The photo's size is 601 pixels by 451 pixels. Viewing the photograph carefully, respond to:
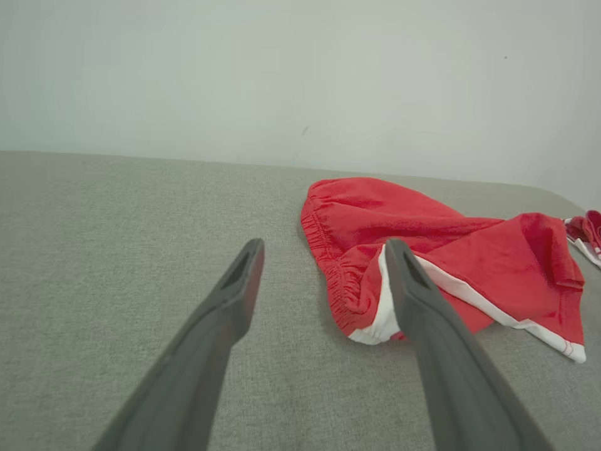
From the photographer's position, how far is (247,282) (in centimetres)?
8.9

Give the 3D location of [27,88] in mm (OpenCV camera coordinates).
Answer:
(-401, -202, 446)

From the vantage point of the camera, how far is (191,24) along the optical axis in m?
0.436

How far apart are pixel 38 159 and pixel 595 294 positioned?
63.0cm

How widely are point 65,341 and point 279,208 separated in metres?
0.200

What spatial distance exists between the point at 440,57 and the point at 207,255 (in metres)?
0.543

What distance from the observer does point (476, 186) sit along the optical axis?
0.493m

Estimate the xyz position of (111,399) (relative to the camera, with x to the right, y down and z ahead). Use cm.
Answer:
(-9.9, 9.1, 16.5)

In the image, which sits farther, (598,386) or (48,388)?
(598,386)

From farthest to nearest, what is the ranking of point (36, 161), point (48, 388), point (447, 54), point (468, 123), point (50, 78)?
point (468, 123)
point (447, 54)
point (50, 78)
point (36, 161)
point (48, 388)

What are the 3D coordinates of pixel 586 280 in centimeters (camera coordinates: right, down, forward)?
(32.1, 6.2, 31.7)

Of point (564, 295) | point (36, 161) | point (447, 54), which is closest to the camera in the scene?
point (564, 295)

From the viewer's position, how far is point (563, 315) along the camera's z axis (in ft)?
0.826

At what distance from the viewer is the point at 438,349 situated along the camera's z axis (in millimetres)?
65

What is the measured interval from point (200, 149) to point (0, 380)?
17.59 inches

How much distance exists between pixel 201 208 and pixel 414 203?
0.214m

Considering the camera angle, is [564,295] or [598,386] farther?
[564,295]

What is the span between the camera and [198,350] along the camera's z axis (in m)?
0.070

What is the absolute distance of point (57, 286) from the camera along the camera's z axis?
211mm

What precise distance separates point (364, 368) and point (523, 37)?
0.678 meters

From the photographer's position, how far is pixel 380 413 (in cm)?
18.1

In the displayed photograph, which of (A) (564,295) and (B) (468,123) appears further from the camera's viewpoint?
(B) (468,123)

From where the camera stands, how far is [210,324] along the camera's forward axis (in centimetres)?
7.6
